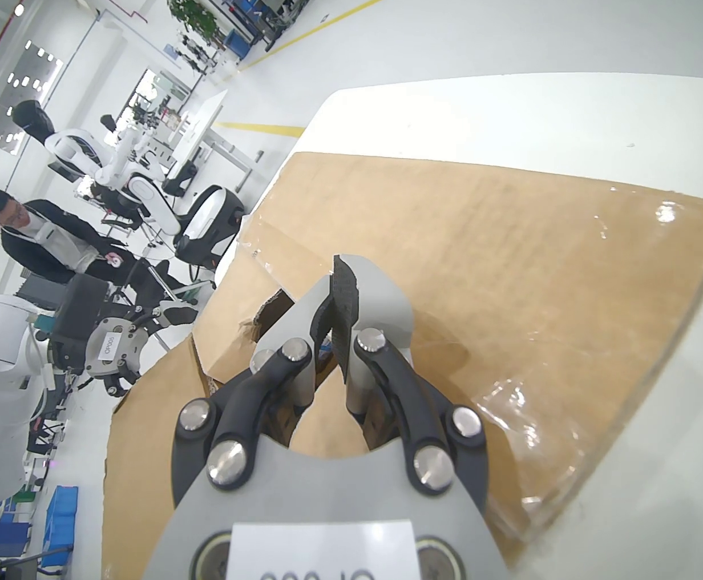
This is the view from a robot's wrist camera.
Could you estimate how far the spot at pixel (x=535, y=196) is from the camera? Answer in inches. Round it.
4 in
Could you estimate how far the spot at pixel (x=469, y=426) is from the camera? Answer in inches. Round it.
3 in
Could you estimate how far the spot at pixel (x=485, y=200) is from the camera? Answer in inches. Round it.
5 in
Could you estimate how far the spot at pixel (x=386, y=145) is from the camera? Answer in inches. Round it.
18 in
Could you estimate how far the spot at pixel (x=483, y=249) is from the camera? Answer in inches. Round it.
5 in
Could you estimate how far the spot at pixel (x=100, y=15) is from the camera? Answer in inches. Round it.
150 in
